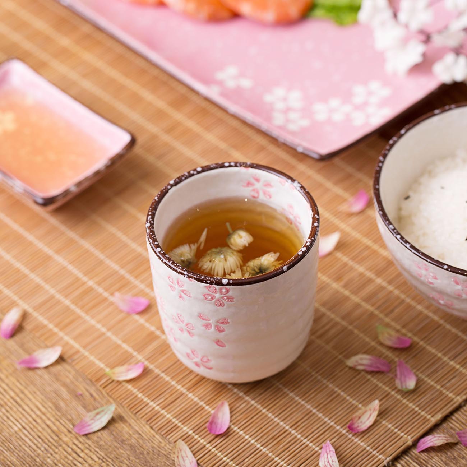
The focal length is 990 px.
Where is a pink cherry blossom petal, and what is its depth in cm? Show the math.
Position in the image: (368, 363)
Edge pixels: (346, 360), (390, 366)
Size in pixels = sqrt((390 - 346)^2 + (366 - 360)^2) = 44 px
Physical size ≈ 2.1 cm
Depth = focal length * physical size / size in pixels = 990 * 2.1 / 44 = 47.2 cm
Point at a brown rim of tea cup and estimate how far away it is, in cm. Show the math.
Position in the image: (221, 280)
Edge pixels: (147, 229), (318, 226)
Size in pixels = sqrt((318 - 147)^2 + (229 - 226)^2) = 171 px
Physical size ≈ 7.3 cm
Depth = focal length * physical size / size in pixels = 990 * 7.3 / 171 = 42.3 cm
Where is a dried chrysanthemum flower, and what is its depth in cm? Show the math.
Position in the image: (220, 261)
Edge pixels: (198, 265), (241, 258)
Size in pixels = sqrt((241 - 198)^2 + (265 - 258)^2) = 44 px
Physical size ≈ 2.0 cm
Depth = focal length * physical size / size in pixels = 990 * 2.0 / 44 = 45.0 cm
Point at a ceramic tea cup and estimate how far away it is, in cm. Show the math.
Position in the image: (245, 304)
Edge pixels: (230, 162), (239, 380)
Size in pixels = sqrt((239 - 230)^2 + (380 - 162)^2) = 218 px
Physical size ≈ 9.7 cm
Depth = focal length * physical size / size in pixels = 990 * 9.7 / 218 = 44.1 cm
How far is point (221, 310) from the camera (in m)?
0.417
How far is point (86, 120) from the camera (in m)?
0.581
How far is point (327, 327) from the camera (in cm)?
49.3
